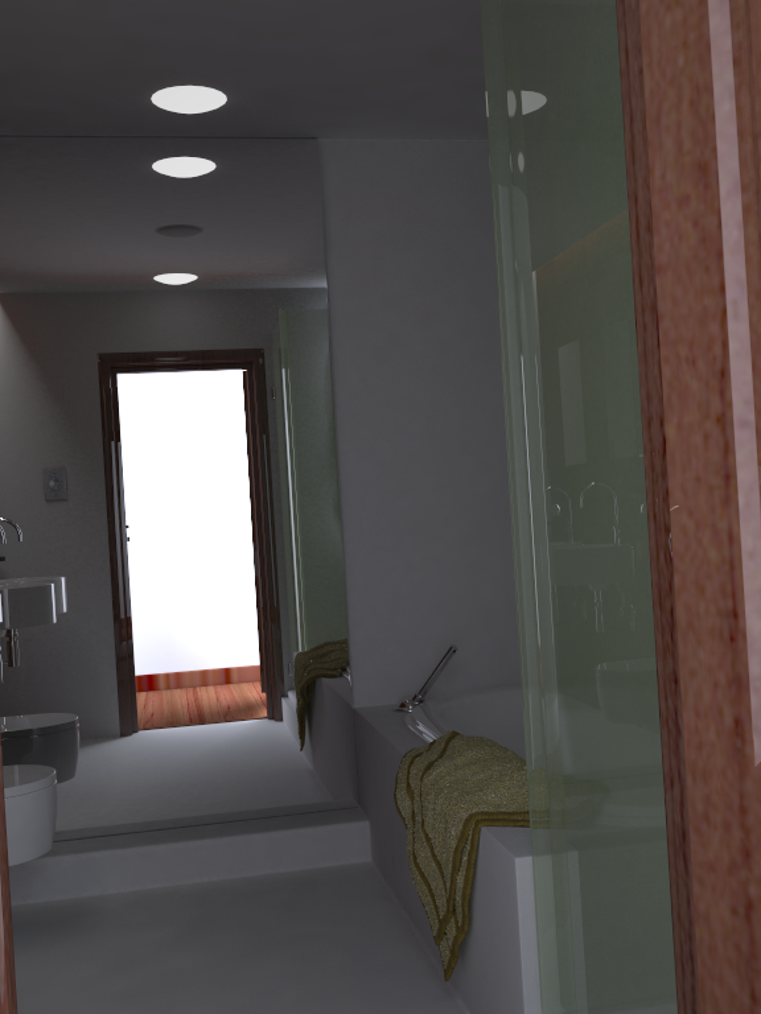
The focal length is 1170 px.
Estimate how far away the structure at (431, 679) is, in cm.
372.7
